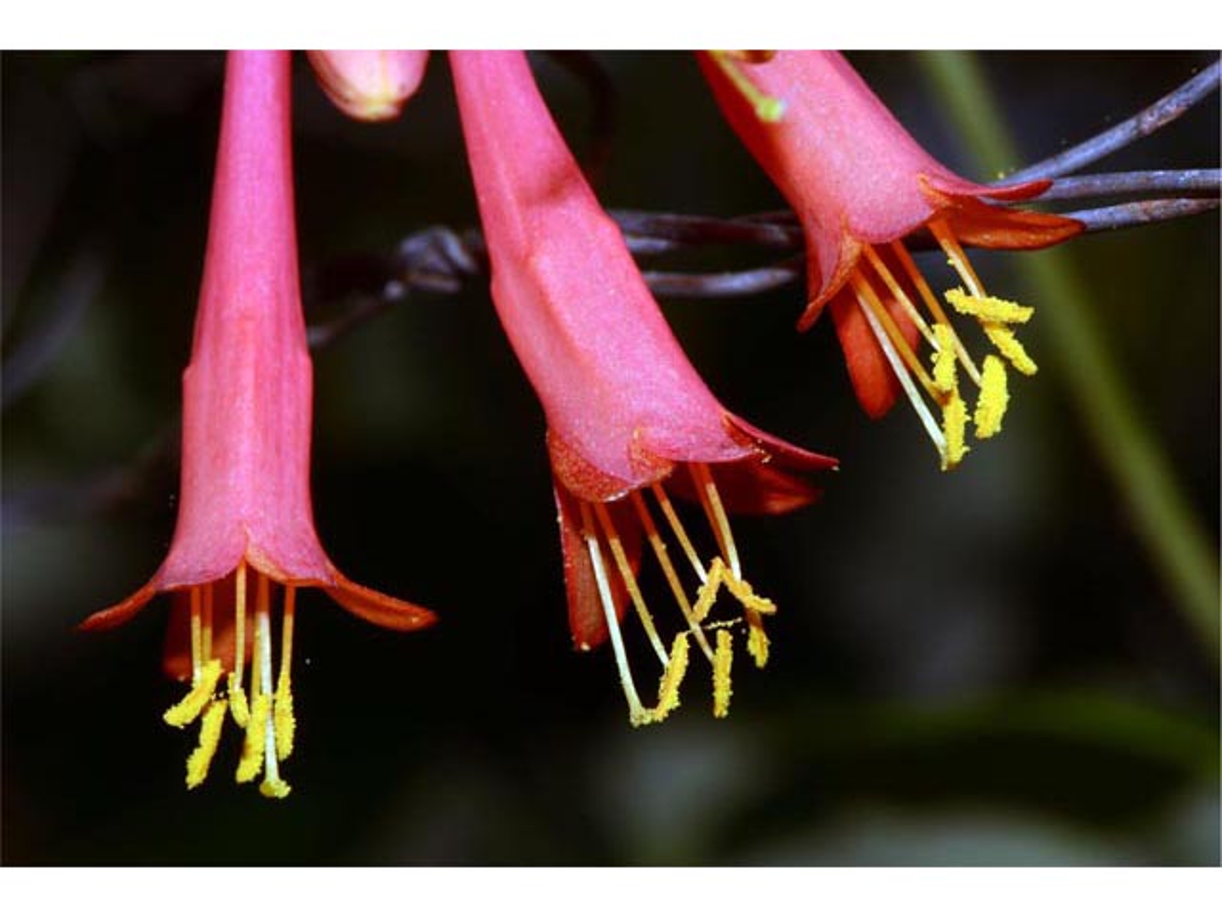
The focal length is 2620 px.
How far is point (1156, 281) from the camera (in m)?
0.208
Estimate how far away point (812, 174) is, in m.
0.122
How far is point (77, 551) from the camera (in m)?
0.195
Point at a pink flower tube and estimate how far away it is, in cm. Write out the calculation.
Location: (249, 447)
Opposite edges: (243, 780), (254, 52)
Size in pixels = √((254 - 243)² + (780 - 52)²) = 728 px
Actual size ≈ 3.4 cm
Depth = focal length · actual size / size in pixels = 2620 · 3.4 / 728 = 12.2 cm
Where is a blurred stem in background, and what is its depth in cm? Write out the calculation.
Location: (1095, 373)
Opposite edges: (946, 52), (1215, 654)
Size in pixels = √((1215 - 946)² + (654 - 52)²) = 659 px
Actual size ≈ 4.4 cm
Depth = focal length · actual size / size in pixels = 2620 · 4.4 / 659 = 17.5 cm
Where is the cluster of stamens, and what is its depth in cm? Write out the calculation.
Location: (686, 606)
Opposite edges: (650, 488), (715, 715)
Size in pixels = √((715 - 650)² + (715 - 488)²) = 236 px
Actual size ≈ 1.1 cm
Depth = focal length · actual size / size in pixels = 2620 · 1.1 / 236 = 12.2 cm
